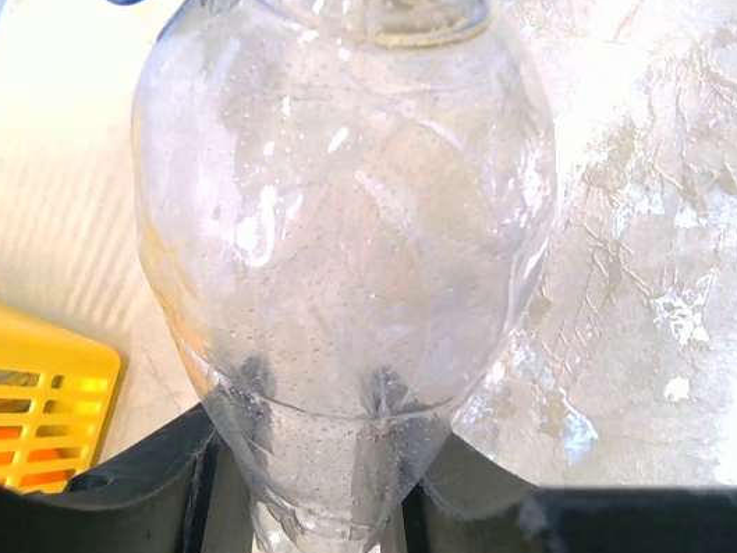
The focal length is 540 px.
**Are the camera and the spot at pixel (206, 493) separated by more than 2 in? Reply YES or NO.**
YES

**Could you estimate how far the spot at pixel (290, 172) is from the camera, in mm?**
295 mm

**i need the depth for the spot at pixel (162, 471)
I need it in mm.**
76 mm

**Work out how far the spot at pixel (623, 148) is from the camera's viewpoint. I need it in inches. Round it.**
11 in

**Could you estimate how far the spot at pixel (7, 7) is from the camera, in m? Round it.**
0.49 m

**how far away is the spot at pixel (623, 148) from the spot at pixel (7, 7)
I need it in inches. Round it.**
21 in

